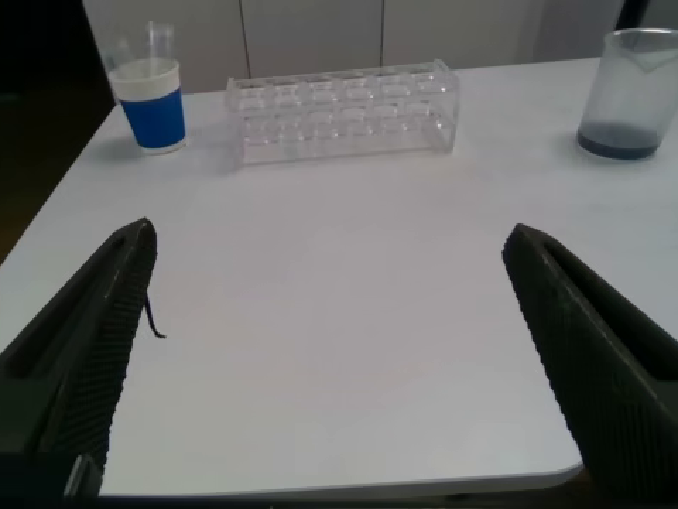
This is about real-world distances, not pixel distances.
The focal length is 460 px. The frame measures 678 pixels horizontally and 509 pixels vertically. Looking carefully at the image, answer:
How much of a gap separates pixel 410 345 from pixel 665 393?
238 millimetres

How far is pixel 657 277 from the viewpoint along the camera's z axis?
0.358 metres

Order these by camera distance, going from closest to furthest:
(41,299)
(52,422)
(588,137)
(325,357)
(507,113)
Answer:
(52,422) < (325,357) < (41,299) < (588,137) < (507,113)

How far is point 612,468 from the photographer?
8.2 cm

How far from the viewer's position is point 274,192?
0.449 m

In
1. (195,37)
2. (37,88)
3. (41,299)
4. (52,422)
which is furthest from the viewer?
(37,88)

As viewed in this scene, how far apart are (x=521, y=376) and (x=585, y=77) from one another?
0.530 metres

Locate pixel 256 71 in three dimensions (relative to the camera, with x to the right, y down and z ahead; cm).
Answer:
(-25.0, -55.0, 134.9)

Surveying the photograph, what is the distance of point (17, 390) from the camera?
2.54 inches

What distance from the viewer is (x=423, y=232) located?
400 mm

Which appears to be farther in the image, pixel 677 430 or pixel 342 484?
pixel 342 484

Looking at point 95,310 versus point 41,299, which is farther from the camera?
point 41,299

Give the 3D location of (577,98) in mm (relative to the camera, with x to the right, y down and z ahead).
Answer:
(295, -195, 603)

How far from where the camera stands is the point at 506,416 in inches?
10.72

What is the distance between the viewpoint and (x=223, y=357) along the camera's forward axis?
0.301 m

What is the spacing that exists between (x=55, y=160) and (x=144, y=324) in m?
2.164

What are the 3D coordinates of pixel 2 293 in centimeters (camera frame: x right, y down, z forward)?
(-27.8, 3.2, 34.6)

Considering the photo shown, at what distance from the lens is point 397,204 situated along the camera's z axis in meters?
0.433

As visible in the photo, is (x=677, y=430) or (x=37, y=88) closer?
(x=677, y=430)

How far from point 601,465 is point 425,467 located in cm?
18.1

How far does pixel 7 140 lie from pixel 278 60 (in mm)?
1802

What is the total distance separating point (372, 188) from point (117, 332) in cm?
38.2

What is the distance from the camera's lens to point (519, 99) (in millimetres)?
604
